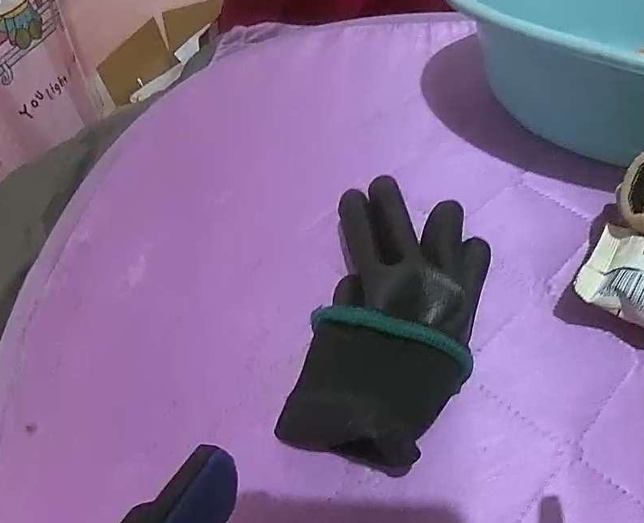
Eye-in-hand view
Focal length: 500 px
Input: Which one is less deep in the scene, the spot at (108,443) or the spot at (367,310)?
Output: the spot at (367,310)
Input: the depth at the spot at (338,195) in centimeters?
Output: 28.9 cm
Input: Give me the depth of the spot at (426,50). In centimeters, please.
Output: 41.7 cm
Input: I'd like the distance from the camera to the spot at (281,238). In centimeters, please.
Output: 27.1 cm
